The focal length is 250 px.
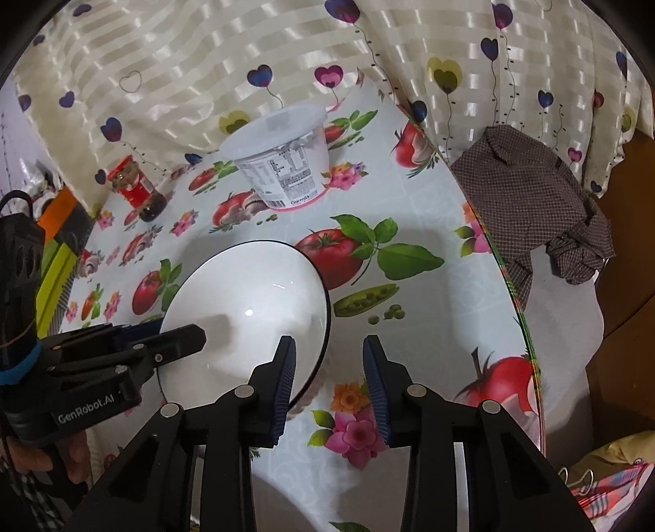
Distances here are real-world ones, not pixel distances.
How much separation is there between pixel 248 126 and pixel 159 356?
0.843ft

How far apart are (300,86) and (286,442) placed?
0.510 metres

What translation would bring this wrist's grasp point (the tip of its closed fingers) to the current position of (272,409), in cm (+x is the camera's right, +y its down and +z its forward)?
(-1.8, 0.5, -5.9)

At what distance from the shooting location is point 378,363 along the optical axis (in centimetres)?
9.7

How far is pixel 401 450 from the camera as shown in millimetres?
119

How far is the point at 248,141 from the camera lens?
0.212 m

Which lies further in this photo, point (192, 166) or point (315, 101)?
point (192, 166)

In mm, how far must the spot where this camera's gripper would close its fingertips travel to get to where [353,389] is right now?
43

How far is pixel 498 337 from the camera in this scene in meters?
0.133

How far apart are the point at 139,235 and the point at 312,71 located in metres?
0.442

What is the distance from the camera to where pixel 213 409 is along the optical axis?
0.067 m

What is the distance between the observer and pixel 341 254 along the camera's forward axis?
21.2 cm

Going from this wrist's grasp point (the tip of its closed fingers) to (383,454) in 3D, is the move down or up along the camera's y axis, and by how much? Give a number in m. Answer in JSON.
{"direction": "down", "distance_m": 0.068}

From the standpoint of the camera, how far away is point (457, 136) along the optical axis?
0.403 meters

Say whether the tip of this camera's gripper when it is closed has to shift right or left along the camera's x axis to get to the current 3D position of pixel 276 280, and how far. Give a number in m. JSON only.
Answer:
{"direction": "left", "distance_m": 0.033}

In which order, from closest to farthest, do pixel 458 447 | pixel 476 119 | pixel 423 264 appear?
pixel 458 447, pixel 423 264, pixel 476 119

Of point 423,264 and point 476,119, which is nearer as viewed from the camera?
point 423,264

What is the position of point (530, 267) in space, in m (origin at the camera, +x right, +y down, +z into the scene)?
(0.349, -0.019, 0.328)

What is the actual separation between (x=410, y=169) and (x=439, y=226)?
81 millimetres

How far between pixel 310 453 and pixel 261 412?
9.4 cm

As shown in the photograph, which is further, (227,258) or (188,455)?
(227,258)

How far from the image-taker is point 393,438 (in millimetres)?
65

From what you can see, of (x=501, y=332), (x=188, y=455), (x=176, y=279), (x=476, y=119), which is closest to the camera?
(x=188, y=455)

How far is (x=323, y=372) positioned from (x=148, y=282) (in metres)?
0.277

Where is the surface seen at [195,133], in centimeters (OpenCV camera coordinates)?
(-27.9, -30.6, 41.6)

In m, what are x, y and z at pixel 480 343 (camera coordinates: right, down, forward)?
(0.099, 0.043, 0.137)

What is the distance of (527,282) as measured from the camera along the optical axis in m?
0.330
